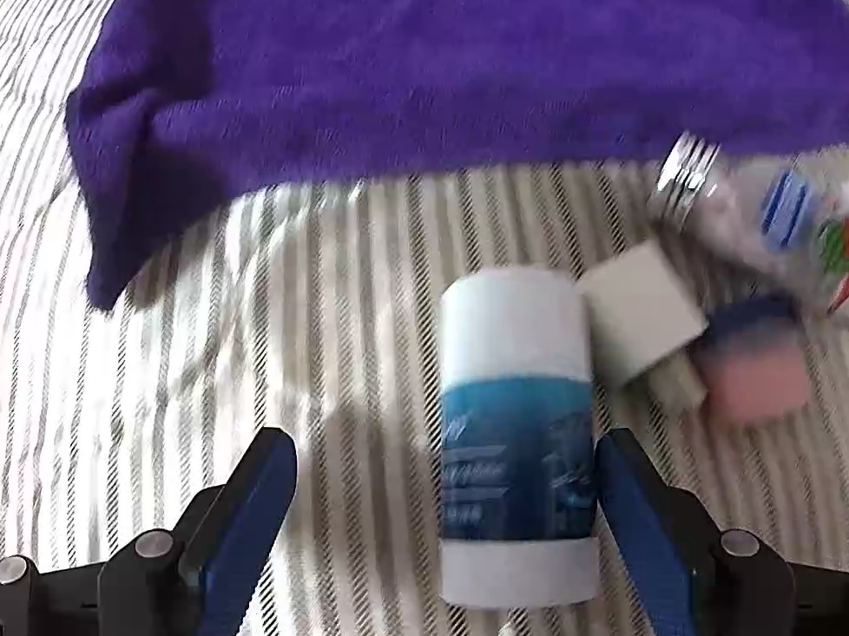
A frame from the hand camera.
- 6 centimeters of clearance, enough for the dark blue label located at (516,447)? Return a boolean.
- true
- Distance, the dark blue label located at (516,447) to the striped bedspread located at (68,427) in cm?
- 13.6 centimeters
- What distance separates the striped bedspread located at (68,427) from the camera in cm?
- 13.4 centimeters
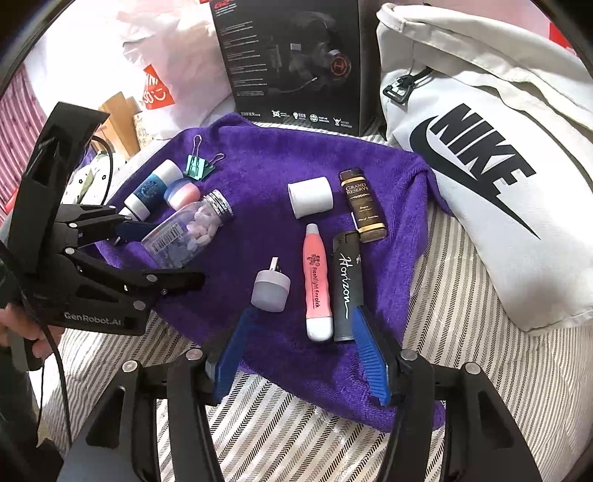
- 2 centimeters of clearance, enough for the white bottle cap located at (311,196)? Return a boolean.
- false
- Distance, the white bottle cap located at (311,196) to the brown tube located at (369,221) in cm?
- 4.9 centimeters
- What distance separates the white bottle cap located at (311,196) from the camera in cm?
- 17.5 centimeters
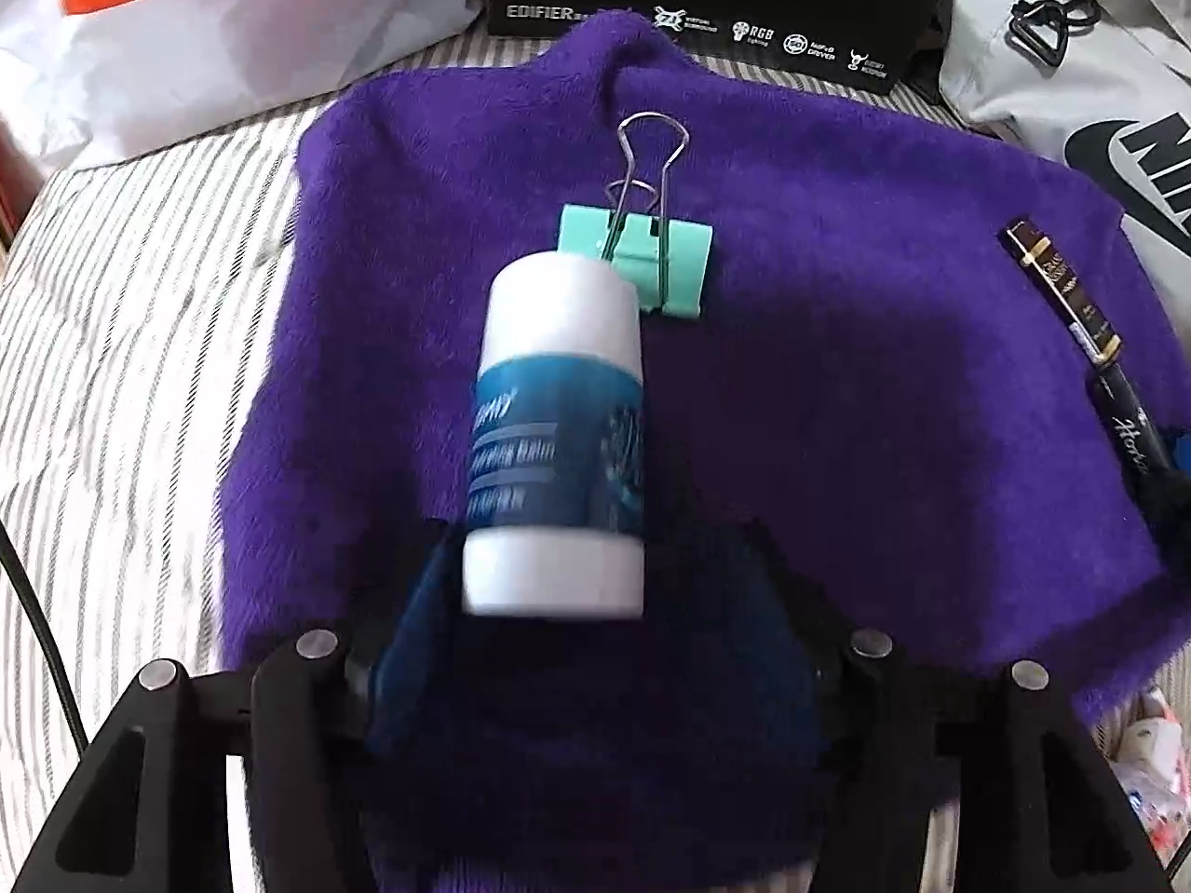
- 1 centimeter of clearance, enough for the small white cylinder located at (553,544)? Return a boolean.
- false
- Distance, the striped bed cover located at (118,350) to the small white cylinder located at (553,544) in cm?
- 16.4 centimeters
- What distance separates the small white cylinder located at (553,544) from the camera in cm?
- 9.7 centimeters
